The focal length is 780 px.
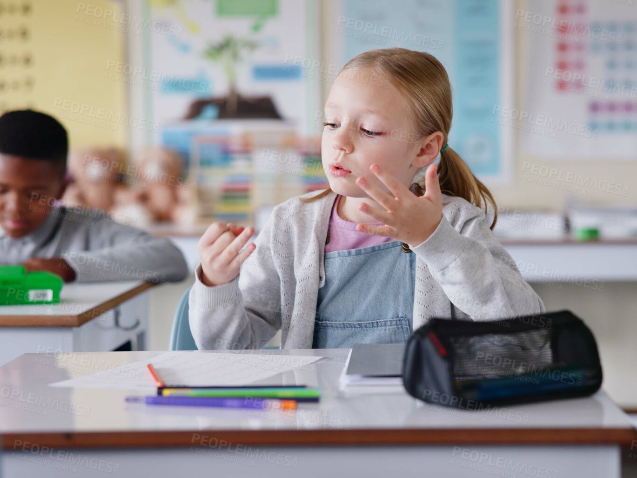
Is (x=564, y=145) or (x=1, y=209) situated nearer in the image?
(x=1, y=209)

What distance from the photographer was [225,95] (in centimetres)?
316

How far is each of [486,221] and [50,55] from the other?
2.43 metres

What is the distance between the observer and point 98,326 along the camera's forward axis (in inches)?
61.2

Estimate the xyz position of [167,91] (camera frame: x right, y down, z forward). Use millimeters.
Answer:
(-606, -592, 3176)

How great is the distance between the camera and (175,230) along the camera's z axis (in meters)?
2.89

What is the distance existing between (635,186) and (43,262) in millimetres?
2273

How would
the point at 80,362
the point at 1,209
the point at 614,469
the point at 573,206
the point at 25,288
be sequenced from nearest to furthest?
the point at 614,469 < the point at 80,362 < the point at 25,288 < the point at 1,209 < the point at 573,206

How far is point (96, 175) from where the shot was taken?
3.09 meters

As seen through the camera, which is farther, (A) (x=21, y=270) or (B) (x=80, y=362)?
(A) (x=21, y=270)

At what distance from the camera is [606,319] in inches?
120

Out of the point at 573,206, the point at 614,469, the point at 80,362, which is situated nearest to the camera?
the point at 614,469

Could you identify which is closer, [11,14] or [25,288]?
[25,288]

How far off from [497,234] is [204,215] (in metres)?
1.16

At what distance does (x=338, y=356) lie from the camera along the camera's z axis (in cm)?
105

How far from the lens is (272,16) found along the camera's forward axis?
123 inches

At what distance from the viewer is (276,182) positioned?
123 inches

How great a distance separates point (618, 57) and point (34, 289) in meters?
2.41

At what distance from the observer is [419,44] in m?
3.08

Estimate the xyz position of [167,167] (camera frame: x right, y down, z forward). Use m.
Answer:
(-0.59, -0.28, 3.11)

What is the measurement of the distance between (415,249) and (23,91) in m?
2.68

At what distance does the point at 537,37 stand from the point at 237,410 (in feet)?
8.57

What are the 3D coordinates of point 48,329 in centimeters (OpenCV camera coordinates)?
(-47, 16, 139)
